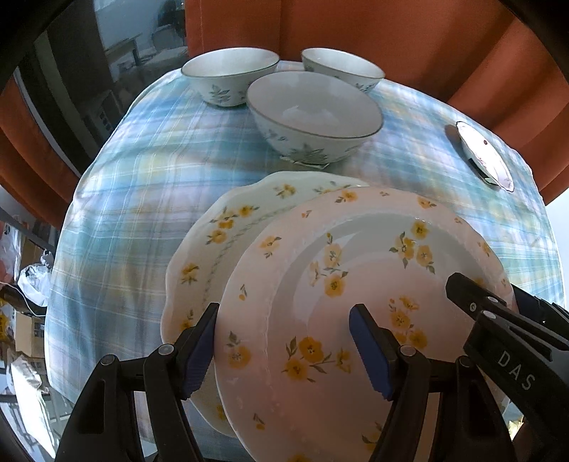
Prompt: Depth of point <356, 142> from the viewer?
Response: It's roughly 0.147 m from the lens.

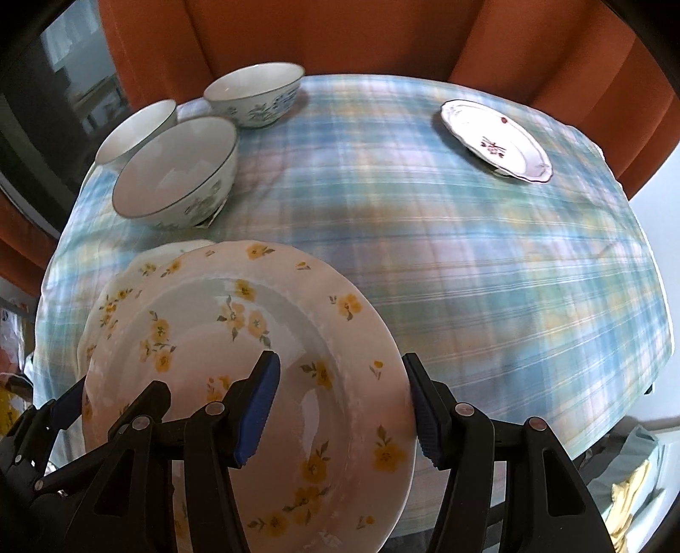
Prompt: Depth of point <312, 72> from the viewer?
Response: It's roughly 0.334 m from the lens.

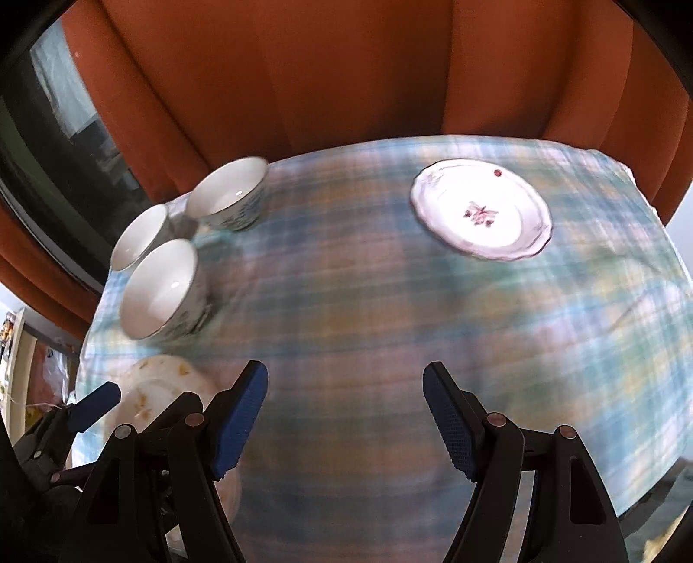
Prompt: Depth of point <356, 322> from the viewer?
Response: It's roughly 0.254 m from the lens.

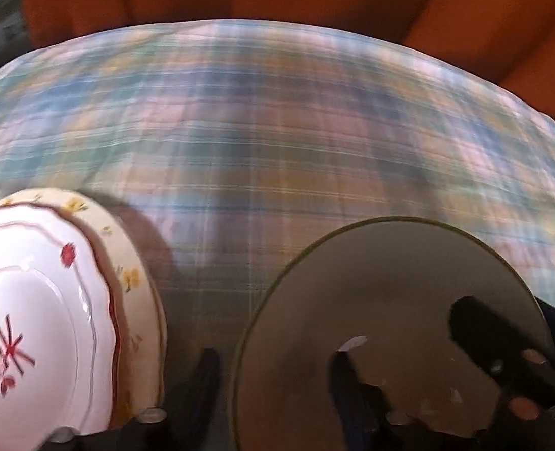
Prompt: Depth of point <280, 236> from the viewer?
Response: It's roughly 0.210 m from the lens.

